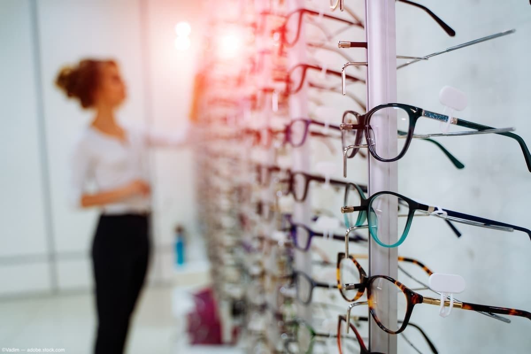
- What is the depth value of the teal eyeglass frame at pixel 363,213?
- 354 mm
